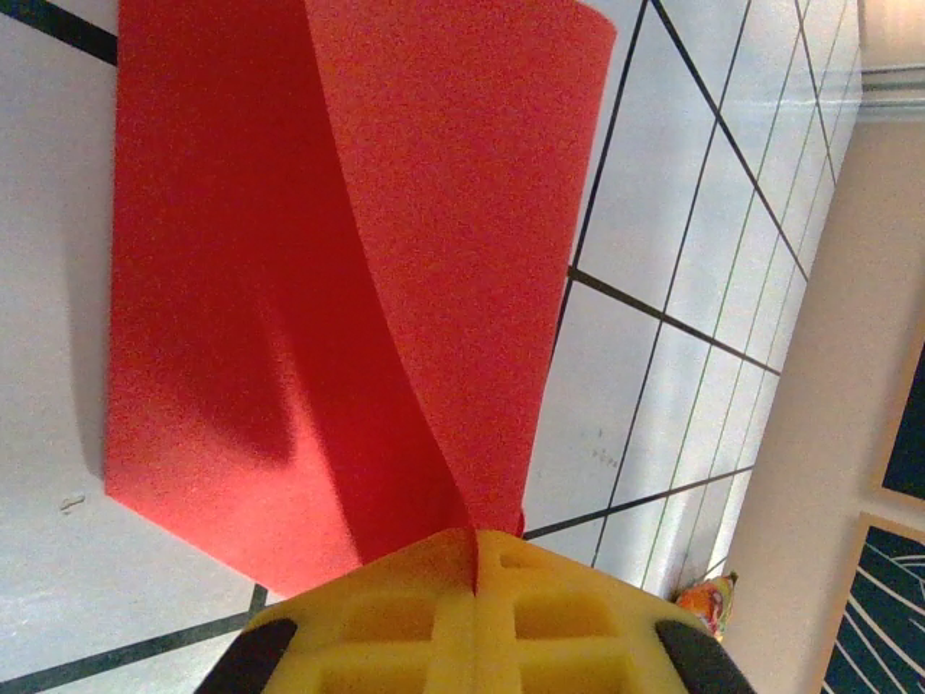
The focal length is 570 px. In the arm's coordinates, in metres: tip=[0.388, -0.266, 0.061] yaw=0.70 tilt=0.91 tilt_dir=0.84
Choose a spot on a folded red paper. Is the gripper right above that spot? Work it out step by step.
Folded red paper: at (347, 260)
Spot straight below the gripper: (301, 469)
Error right in the picture ≈ 0.016 m
Error up in the picture ≈ 0.041 m
Picture right, in the arm's axes = (cos(yaw), sin(yaw)) = (cos(0.70), sin(0.70)) = (0.765, 0.644)
Picture up, in the arm's axes = (-sin(yaw), cos(yaw)) = (-0.644, 0.765)
Move = error right × picture right + error up × picture up = 0.016 × (0.765, 0.644) + 0.041 × (-0.644, 0.765) = (-0.014, 0.042) m
Goal = tip + move = (0.388, -0.266) + (-0.014, 0.042) = (0.374, -0.224) m
Length of the move = √((-0.014)² + 0.042²) = 0.044 m
Lined up (within 0.02 m)? 0.044 ≥ 0.02, so no
